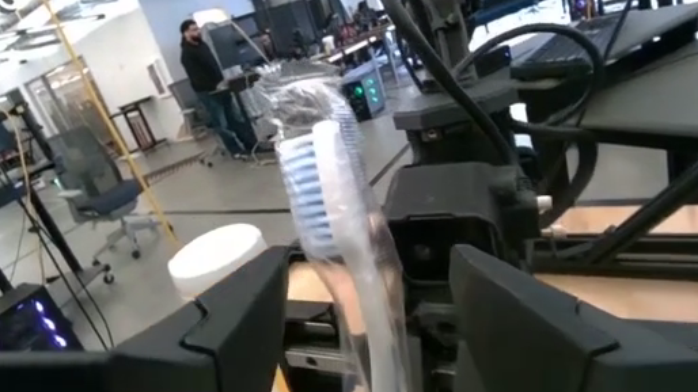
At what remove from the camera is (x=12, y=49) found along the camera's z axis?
15.878ft

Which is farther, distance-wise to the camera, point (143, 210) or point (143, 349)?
point (143, 210)

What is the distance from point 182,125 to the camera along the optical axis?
5.710 meters

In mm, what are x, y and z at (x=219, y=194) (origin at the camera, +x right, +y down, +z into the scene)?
(-1253, -15, 4184)

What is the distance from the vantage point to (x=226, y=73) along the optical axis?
4470mm

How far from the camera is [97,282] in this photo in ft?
10.137

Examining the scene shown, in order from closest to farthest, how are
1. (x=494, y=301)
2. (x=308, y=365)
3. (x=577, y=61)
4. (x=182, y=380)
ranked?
(x=182, y=380), (x=494, y=301), (x=308, y=365), (x=577, y=61)

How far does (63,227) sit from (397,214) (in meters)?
3.754

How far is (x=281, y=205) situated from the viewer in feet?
11.419

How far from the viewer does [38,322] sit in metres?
2.115

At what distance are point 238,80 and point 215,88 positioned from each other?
26.4cm

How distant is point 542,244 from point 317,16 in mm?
5106

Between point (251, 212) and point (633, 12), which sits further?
point (251, 212)

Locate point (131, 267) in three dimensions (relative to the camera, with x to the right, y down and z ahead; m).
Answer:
(-1.618, 0.533, 3.185)

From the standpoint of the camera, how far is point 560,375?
6.6 centimetres

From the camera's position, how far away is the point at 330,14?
5.300 m

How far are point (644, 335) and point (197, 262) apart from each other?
1.453 feet

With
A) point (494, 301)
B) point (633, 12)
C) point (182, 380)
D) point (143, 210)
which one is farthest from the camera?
point (143, 210)

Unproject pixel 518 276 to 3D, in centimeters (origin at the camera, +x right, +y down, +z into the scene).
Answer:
(3.3, 1.5, 8.7)

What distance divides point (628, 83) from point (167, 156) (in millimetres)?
5292

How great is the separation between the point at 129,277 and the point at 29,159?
1012 mm

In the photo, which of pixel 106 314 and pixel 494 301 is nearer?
pixel 494 301

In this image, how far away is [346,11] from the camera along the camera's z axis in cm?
543.1
